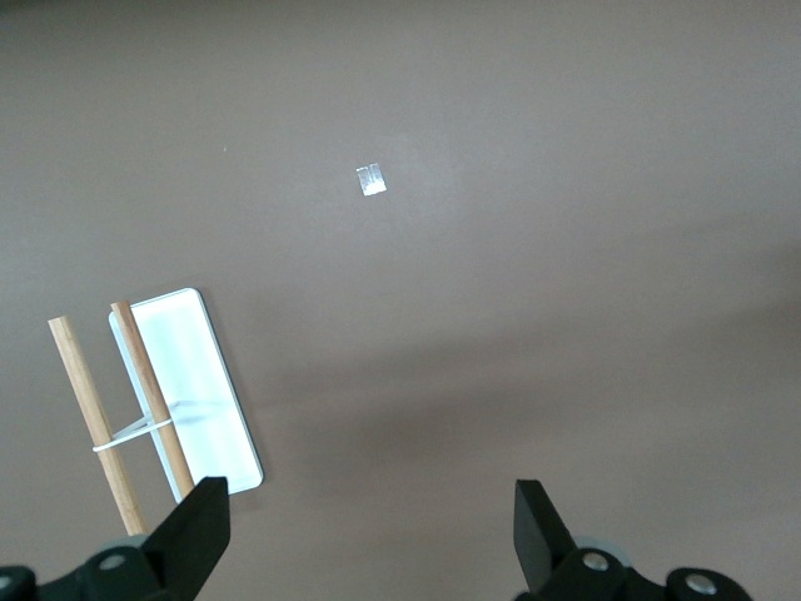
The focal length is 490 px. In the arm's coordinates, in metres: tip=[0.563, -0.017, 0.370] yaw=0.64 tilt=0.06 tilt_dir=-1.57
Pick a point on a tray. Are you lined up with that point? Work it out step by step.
Tray: at (199, 383)
Spot straight below the gripper: (407, 316)
Gap right in the image ≈ -0.233 m
Gap up in the image ≈ -0.071 m
Image right, in the arm's axes = (cos(yaw), sin(yaw)) = (cos(0.64), sin(0.64)) = (0.802, 0.597)
Image up, in the arm's axes = (-sin(yaw), cos(yaw)) = (-0.597, 0.802)
Move = gap right · image right + gap up · image up = -0.233 · (0.802, 0.597) + (-0.071) · (-0.597, 0.802) = (-0.144, -0.196) m
Goal = tip + move = (0.563, -0.017) + (-0.144, -0.196) = (0.419, -0.213) m
Length of the move = √((-0.144)² + (-0.196)²) = 0.243 m
Lined up (within 0.02 m)? 0.243 ≥ 0.02, so no
